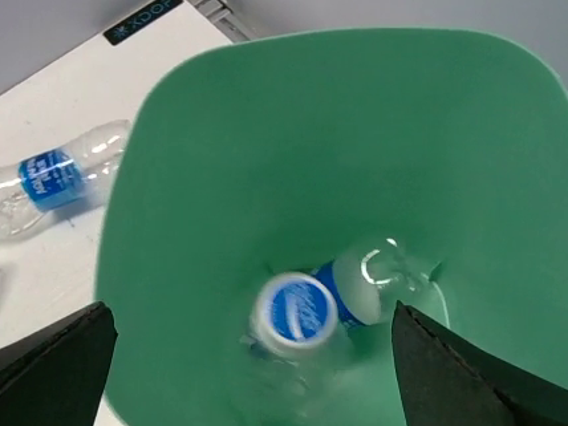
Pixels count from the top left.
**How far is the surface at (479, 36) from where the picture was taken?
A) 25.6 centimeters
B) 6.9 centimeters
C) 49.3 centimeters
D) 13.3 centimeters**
A

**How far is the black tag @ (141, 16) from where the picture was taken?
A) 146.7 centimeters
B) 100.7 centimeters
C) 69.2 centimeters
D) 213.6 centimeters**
C

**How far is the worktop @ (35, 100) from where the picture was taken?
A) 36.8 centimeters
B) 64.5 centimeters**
B

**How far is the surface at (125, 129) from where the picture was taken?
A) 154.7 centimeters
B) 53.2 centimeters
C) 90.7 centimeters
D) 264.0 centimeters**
B

